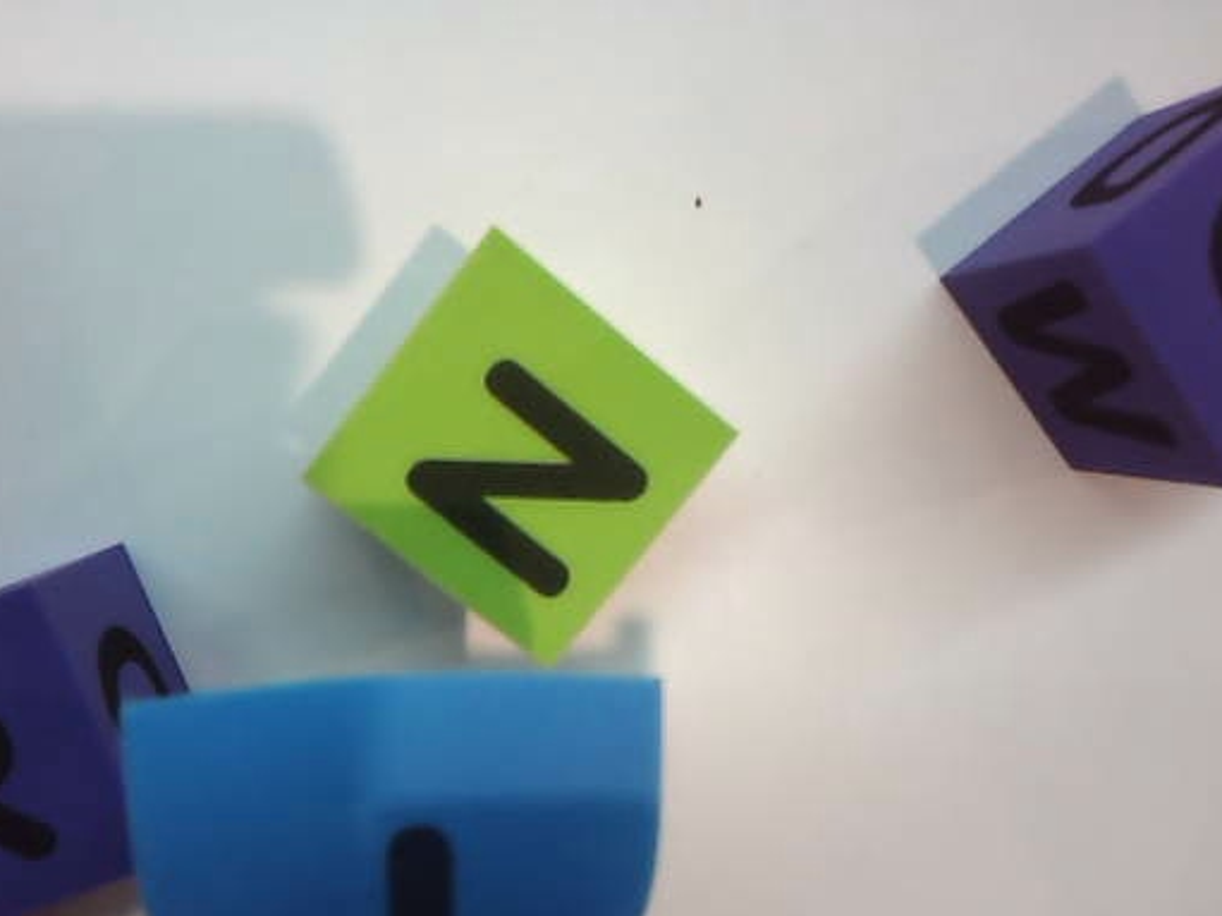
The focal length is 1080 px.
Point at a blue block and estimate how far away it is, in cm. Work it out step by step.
Pixel: (388, 862)
Opposite edges: (149, 910), (642, 910)
Apparent span = 642 - 149 = 493 px
True span ≈ 4.4 cm
Distance = focal length * true span / apparent span = 1080 * 4.4 / 493 = 9.6 cm
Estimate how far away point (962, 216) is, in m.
0.22
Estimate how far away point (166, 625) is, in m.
0.22
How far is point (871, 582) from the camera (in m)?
0.23
